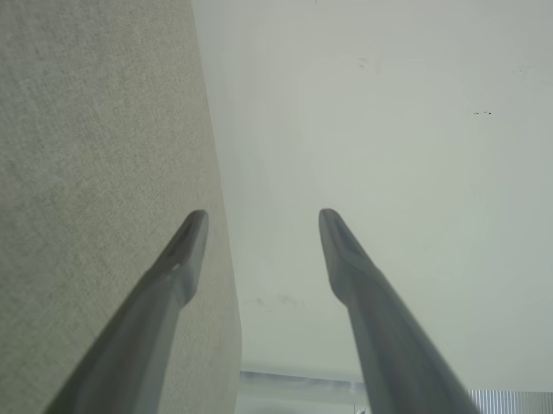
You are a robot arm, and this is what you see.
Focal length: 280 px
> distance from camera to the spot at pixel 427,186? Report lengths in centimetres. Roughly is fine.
65 cm
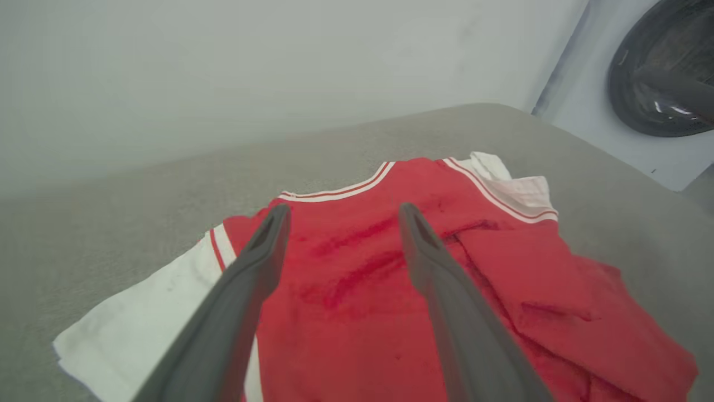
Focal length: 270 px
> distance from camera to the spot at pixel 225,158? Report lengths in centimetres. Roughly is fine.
37 cm
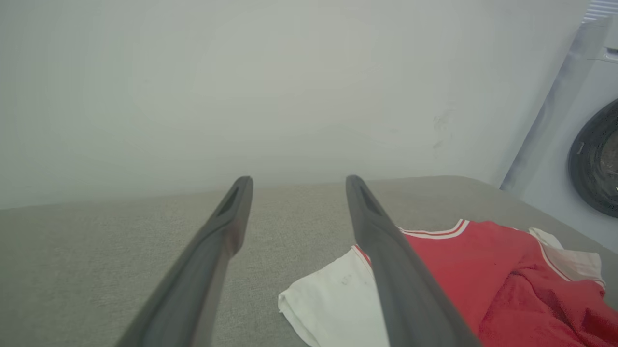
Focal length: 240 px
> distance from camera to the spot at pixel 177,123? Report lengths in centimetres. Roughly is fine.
52 cm
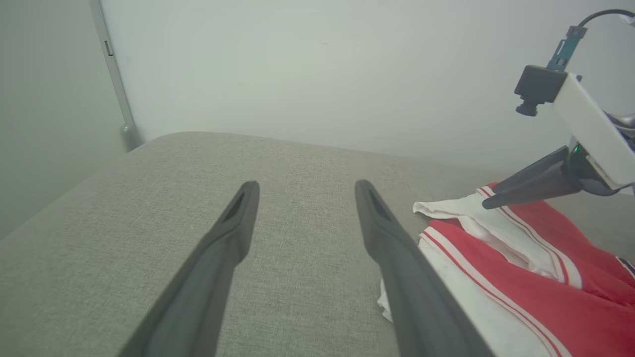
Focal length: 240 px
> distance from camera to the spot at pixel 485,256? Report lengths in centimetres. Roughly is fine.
23 cm
